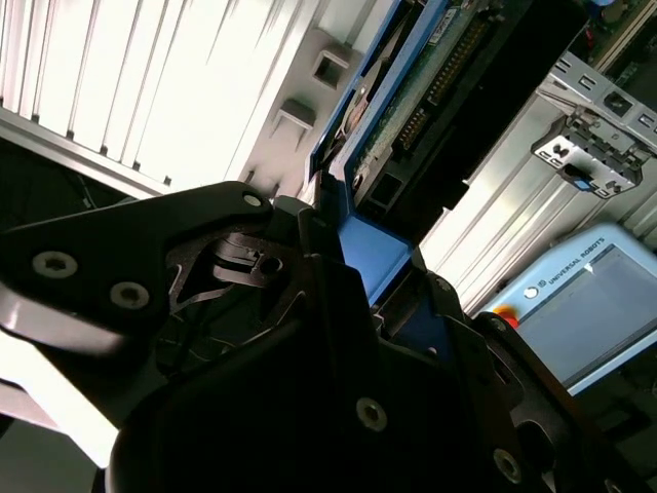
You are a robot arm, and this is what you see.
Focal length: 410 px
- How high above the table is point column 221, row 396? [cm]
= 41.7
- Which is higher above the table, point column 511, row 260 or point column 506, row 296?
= point column 506, row 296
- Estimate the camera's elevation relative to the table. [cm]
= 46.0
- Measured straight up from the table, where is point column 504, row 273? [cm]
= 0.0
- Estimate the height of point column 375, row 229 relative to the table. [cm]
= 34.6
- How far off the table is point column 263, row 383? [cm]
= 41.3
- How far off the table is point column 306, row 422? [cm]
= 41.8
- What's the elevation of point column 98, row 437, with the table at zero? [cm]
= 42.2
